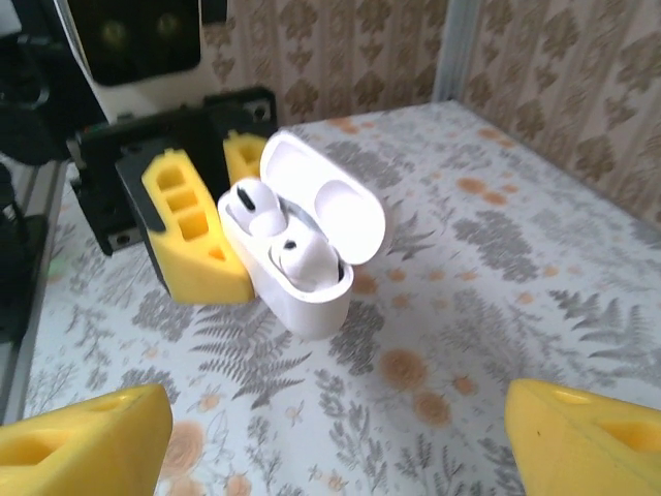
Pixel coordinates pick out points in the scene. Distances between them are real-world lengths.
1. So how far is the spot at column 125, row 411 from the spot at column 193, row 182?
The spot at column 125, row 411 and the spot at column 193, row 182 are 9.4 cm apart.
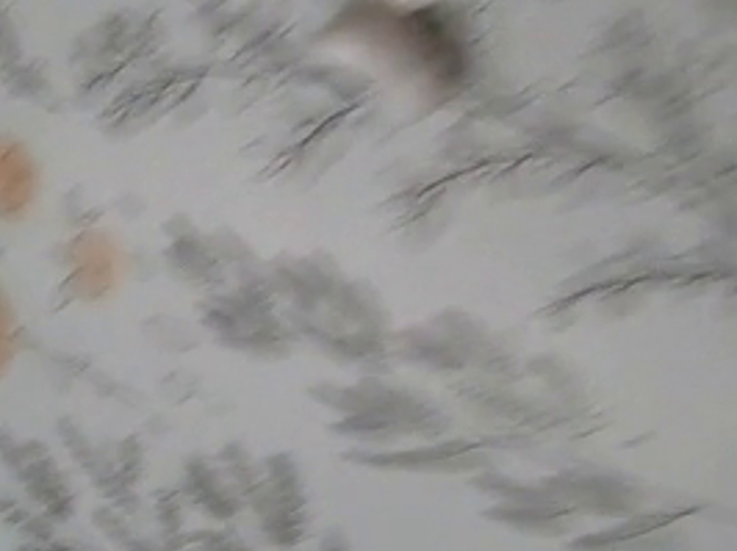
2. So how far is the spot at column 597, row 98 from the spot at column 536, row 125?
The spot at column 597, row 98 and the spot at column 536, row 125 are 1.1 cm apart.
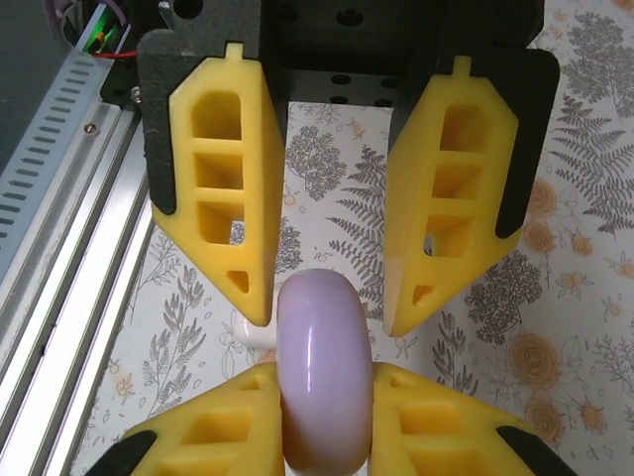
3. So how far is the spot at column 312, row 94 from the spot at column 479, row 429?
The spot at column 312, row 94 and the spot at column 479, row 429 are 10.6 cm apart.
